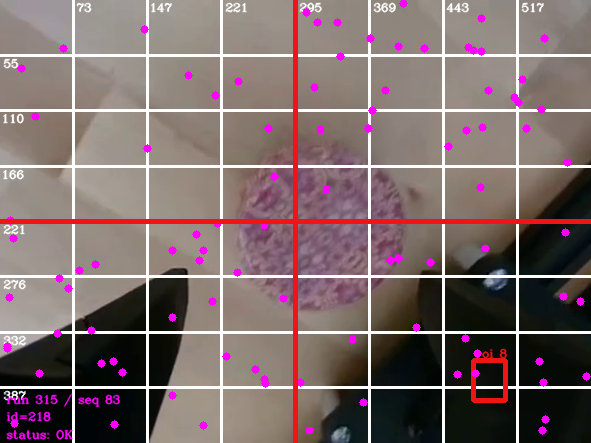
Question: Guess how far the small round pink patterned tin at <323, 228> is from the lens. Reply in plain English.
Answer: The photo places the small round pink patterned tin at <323, 228> at a depth of 14.1cm.

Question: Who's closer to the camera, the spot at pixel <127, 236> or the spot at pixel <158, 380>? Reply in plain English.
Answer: Between the spot at pixel <127, 236> and the spot at pixel <158, 380>, the one more in the foreground is the spot at pixel <158, 380>.

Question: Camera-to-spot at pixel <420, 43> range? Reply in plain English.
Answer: From the viewpoint of this photo, the spot at pixel <420, 43> is 15.8cm away.

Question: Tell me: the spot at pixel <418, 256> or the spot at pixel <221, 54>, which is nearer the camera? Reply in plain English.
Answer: From the camera's viewpoint, the closer of the spot at pixel <418, 256> and the spot at pixel <221, 54> is the spot at pixel <221, 54>.

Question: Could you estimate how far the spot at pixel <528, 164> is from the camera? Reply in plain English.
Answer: Looking through the camera, the spot at pixel <528, 164> is about 18.2cm away.

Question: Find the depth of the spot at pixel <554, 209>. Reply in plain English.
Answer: By my estimate, the spot at pixel <554, 209> is 18.7cm from the camera.

